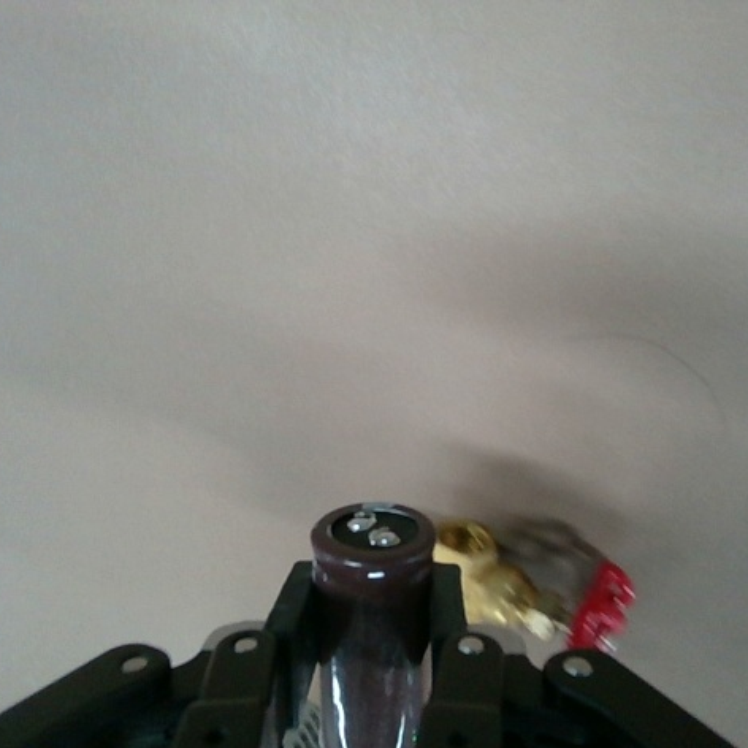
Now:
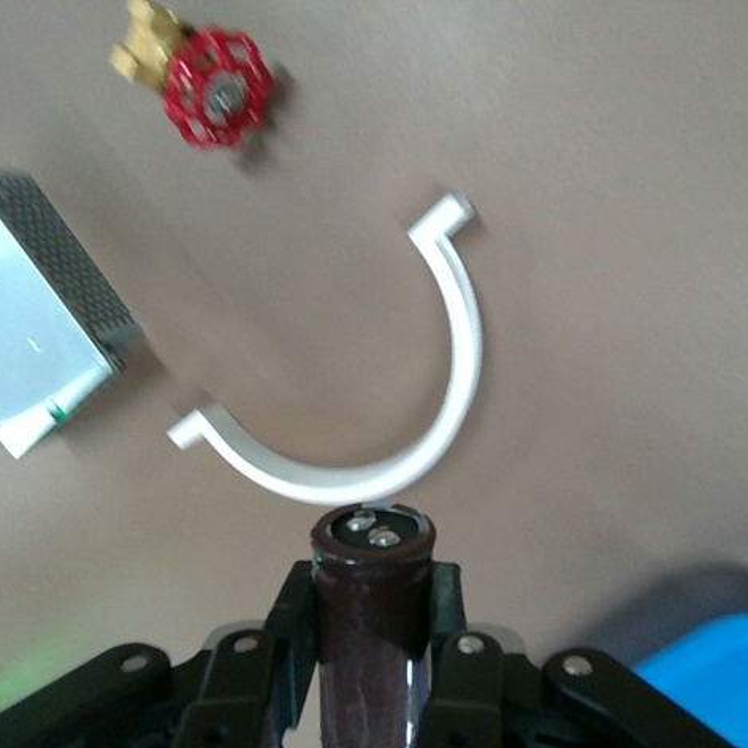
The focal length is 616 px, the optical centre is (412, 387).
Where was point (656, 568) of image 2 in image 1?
out of view
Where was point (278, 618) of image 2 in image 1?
on the gripper
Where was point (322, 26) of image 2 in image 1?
[669, 497]
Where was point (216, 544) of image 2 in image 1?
out of view
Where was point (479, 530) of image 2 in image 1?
out of view
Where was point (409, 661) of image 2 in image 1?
moved
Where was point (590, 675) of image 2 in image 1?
on the gripper
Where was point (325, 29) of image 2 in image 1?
[675, 500]
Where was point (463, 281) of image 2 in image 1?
out of view
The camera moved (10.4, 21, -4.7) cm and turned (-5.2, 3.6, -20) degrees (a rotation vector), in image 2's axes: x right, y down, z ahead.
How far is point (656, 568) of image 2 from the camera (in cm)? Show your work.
Same point in image 1: out of view, so can't triangulate
Estimated depth ≈ 30.5 cm
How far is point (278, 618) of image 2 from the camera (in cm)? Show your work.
Same point in image 1: it moves with the camera, so can't triangulate
Estimated depth ≈ 13.0 cm
